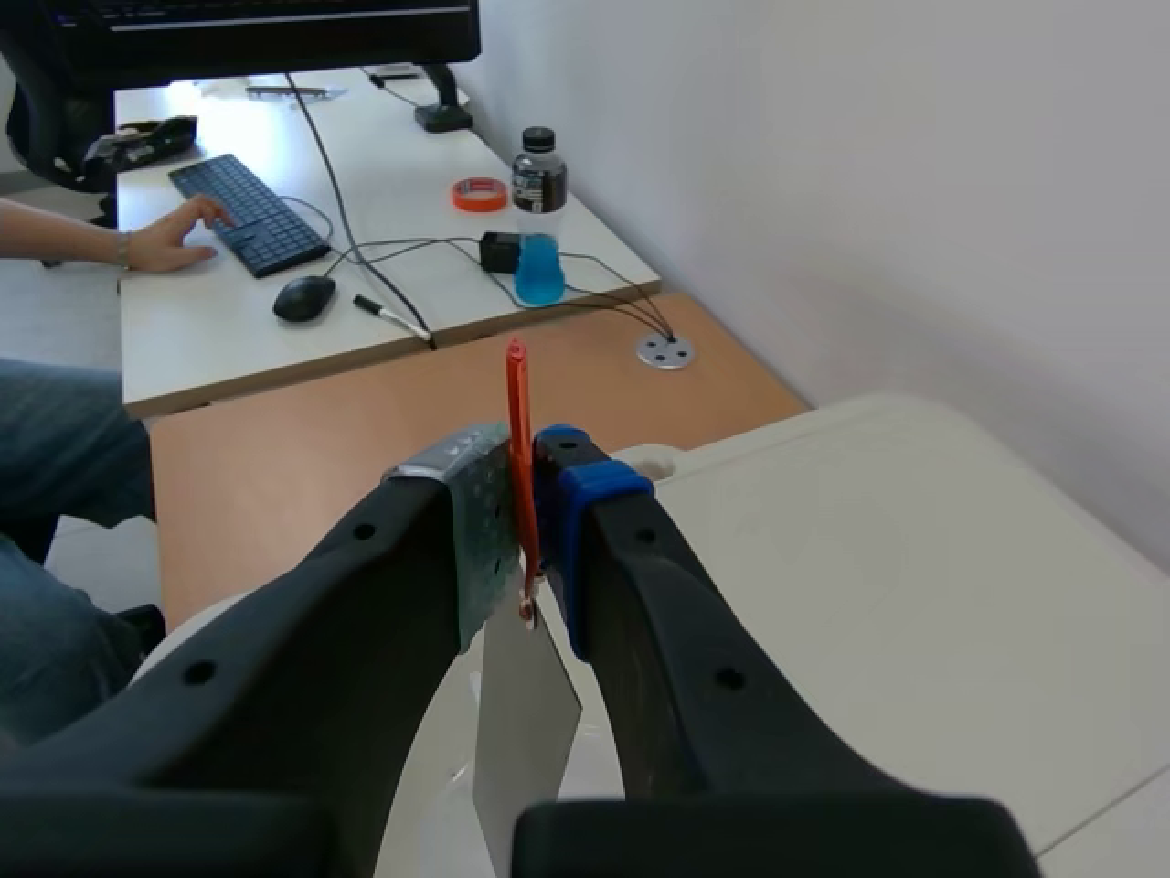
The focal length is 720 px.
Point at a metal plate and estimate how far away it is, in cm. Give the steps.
Location: (664, 355)
Opposite edges: (637, 348), (693, 356)
Span in pixels = sqrt((693 - 637)^2 + (356 - 348)^2) = 57 px
True span ≈ 7.2 cm
Depth = focal length * true span / span in pixels = 720 * 7.2 / 57 = 90.9 cm
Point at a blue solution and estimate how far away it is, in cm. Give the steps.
Location: (538, 275)
Opposite edges: (541, 236), (541, 304)
Span in pixels = 304 - 236 = 68 px
True span ≈ 8.9 cm
Depth = focal length * true span / span in pixels = 720 * 8.9 / 68 = 94.2 cm
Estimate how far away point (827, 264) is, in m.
0.763
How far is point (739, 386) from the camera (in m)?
0.872
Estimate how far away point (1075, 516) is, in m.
0.441
